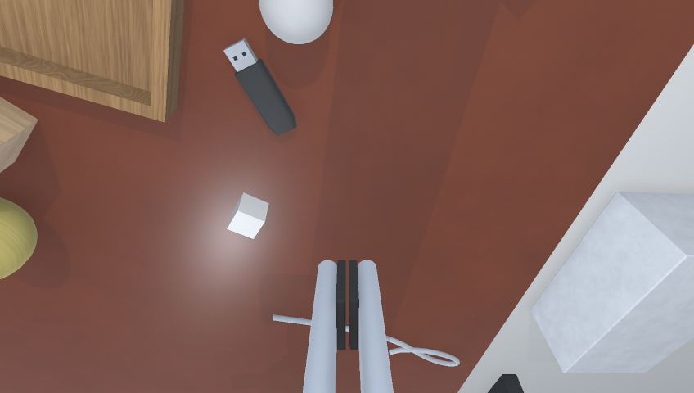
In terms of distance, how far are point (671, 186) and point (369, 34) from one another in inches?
56.85

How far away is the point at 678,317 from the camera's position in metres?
1.11

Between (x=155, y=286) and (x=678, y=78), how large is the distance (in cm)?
127.4

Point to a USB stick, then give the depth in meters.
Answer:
(261, 88), 0.181 meters

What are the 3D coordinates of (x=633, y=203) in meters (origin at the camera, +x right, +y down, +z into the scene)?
(0.918, 0.022, 1.086)

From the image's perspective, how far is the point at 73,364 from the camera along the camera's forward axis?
37.4cm

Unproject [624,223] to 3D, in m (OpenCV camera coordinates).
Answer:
(0.904, 0.087, 1.105)

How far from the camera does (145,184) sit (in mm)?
228

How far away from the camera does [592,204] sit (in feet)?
3.84

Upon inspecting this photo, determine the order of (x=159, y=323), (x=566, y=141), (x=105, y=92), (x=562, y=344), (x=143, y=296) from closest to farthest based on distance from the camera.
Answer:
(x=105, y=92)
(x=566, y=141)
(x=143, y=296)
(x=159, y=323)
(x=562, y=344)

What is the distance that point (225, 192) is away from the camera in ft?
0.77

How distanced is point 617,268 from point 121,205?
1.40m

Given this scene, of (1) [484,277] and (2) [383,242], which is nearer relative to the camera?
(2) [383,242]

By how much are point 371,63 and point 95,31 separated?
5.46 inches

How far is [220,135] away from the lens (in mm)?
207

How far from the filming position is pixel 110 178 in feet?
0.73

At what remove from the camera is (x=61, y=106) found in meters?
0.19

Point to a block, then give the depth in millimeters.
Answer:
(248, 216), 224 millimeters

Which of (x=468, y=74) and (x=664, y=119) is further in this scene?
(x=664, y=119)
